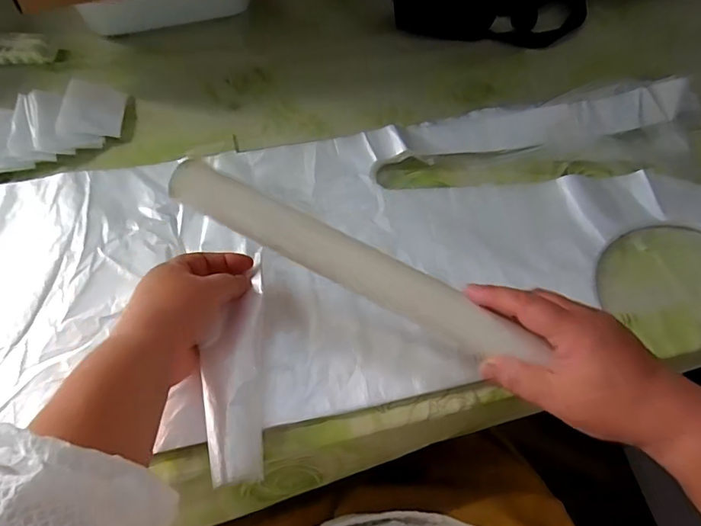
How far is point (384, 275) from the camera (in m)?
0.360
